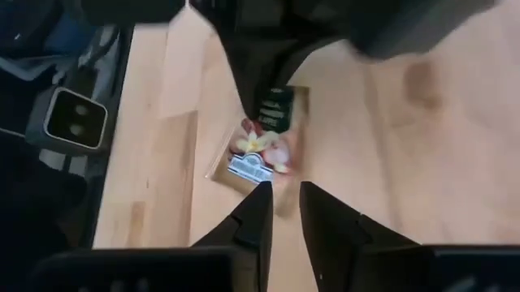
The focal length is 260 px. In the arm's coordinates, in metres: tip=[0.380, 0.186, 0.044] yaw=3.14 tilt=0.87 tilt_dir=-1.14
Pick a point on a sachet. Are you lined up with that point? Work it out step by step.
Sachet: pixel (260, 154)
Going straight down, the gripper lands at: (319, 209)
Gap right in the picture ≈ -0.031 m
Gap up in the picture ≈ 0.035 m
Picture right, in the arm's axes = (cos(yaw), sin(yaw)) = (cos(3.14), sin(3.14)) = (-1.000, 0.002)
Picture up, in the arm's axes = (-sin(yaw), cos(yaw)) = (-0.002, -1.000)
Move = gap right · picture right + gap up · picture up = -0.031 · (-1.000, 0.002) + 0.035 · (-0.002, -1.000) = (0.031, -0.035) m
New position = tip + move = (0.380, 0.186) + (0.031, -0.035) = (0.411, 0.151) m
Distance to move = √(0.031² + (-0.035)²) = 0.047 m
Lined up (within 0.02 m)? 0.047 ≥ 0.02, so no
